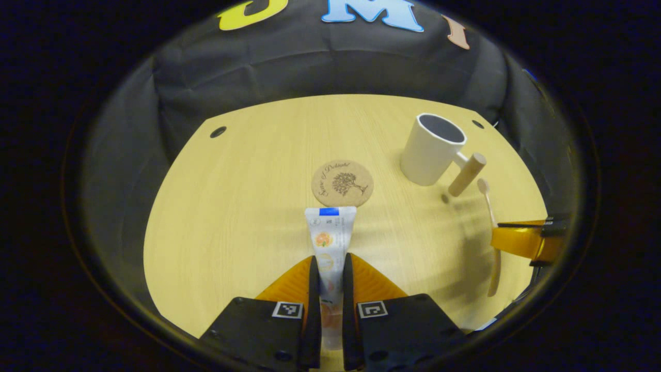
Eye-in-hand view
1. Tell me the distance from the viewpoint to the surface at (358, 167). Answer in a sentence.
From the viewpoint of this photo, the surface at (358, 167) is 11.1 in away.
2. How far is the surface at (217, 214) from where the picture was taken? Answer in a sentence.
The camera is separated from the surface at (217, 214) by 9.3 in.
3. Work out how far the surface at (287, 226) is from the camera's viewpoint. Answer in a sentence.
In this image, the depth of the surface at (287, 226) is roughly 8.9 in.
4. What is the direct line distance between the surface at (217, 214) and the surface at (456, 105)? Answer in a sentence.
A string stretched from the surface at (217, 214) to the surface at (456, 105) would measure 41.2 in.
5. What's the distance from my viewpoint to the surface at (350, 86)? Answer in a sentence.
Measured from the camera, the surface at (350, 86) is 21.1 in away.
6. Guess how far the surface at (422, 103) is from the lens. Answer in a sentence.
The surface at (422, 103) has a depth from the camera of 18.0 in.
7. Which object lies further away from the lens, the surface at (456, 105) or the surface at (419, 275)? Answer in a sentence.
Of the two, the surface at (456, 105) and the surface at (419, 275), the farther is the surface at (456, 105).
